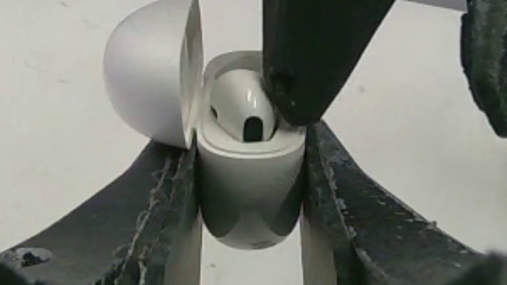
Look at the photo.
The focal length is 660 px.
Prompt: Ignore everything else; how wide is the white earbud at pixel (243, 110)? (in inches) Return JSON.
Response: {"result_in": 0.4}

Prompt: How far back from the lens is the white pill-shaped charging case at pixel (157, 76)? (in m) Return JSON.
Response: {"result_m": 0.115}

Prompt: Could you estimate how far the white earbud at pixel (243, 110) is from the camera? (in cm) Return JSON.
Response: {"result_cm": 12.1}

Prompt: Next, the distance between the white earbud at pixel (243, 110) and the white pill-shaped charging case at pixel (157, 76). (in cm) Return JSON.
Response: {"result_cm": 1.7}

